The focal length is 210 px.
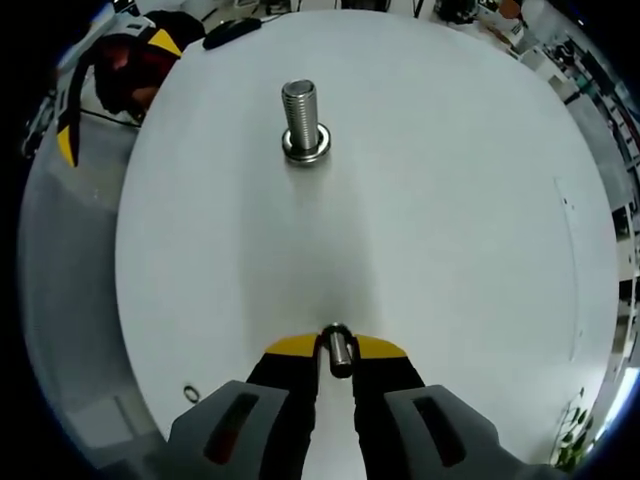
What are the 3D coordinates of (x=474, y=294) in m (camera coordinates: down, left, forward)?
(0.039, -0.116, 0.136)

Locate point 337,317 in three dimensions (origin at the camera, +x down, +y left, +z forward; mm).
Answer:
(48, -7, 134)

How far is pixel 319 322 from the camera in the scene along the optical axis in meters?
0.13

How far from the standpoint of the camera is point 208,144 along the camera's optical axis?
6.27 inches

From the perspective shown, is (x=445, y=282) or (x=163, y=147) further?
(x=163, y=147)

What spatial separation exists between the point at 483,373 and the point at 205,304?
0.24 m

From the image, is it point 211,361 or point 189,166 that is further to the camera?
point 189,166

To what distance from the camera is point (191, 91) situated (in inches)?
7.00

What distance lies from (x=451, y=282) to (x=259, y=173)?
0.552ft

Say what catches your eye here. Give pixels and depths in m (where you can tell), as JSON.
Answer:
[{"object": "small upright bolt", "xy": [339, 348]}, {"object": "washer", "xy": [191, 394], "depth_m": 0.119}, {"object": "large bolt", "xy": [301, 111], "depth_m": 0.101}]

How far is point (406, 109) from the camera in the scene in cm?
16.7

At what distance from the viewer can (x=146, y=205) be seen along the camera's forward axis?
0.15 m

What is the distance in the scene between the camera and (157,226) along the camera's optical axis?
0.14 metres

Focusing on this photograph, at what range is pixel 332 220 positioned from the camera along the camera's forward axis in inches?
5.74

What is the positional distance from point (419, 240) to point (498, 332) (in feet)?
0.38

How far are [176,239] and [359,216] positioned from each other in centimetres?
14.8

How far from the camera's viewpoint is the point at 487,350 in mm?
127
